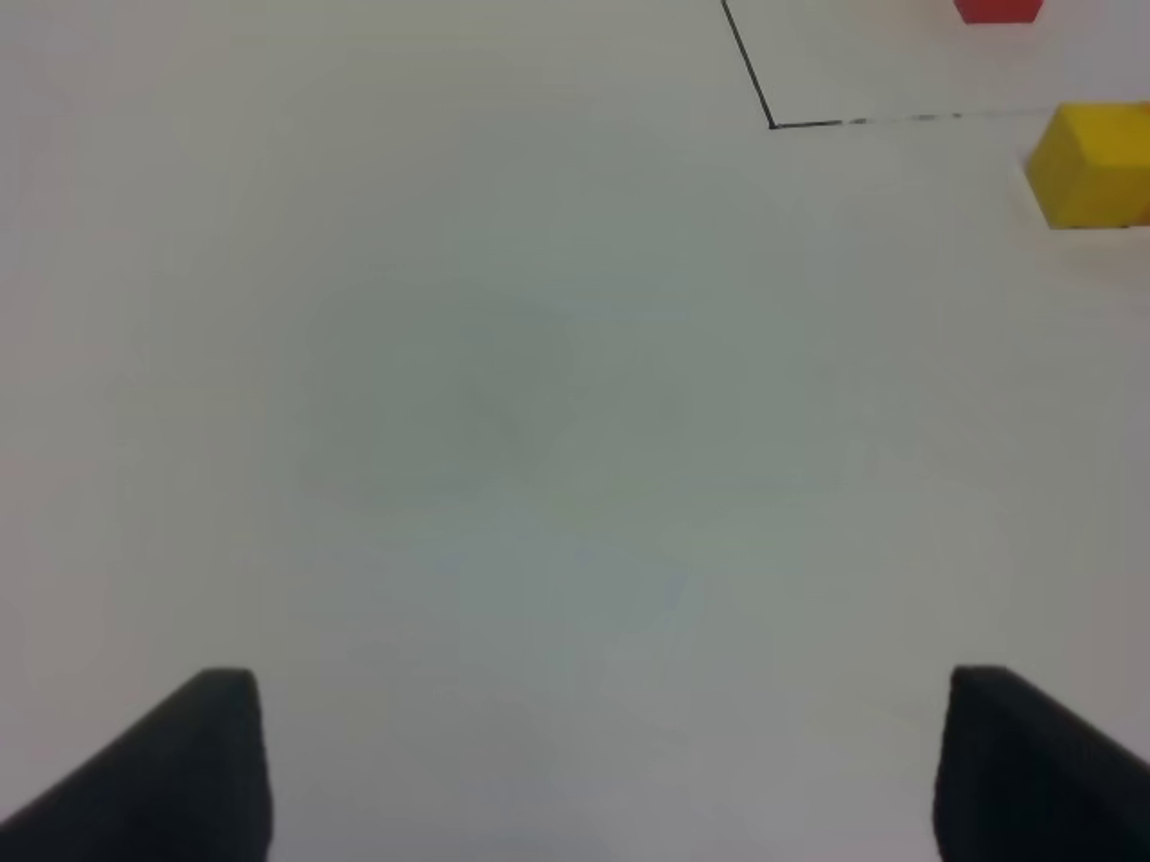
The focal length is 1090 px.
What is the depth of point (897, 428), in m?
0.424
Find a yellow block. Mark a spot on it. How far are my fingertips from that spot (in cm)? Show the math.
Where the fingertips would meet: at (615, 703), depth ~ 12.4 cm
Yellow block: at (1088, 169), depth ~ 46.5 cm
Ahead = object depth - fingertip depth = 46.5 - 12.4 = 34.1 cm
Right of the fingertips ~ 20.9 cm
Down from the fingertips ~ -14.4 cm
Straight-line distance = sqrt(ahead**2 + right**2 + down**2) = sqrt(34.1**2 + 20.9**2 + (-14.4)**2) = 42.5 cm
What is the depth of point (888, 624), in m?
0.375
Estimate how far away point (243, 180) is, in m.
0.474
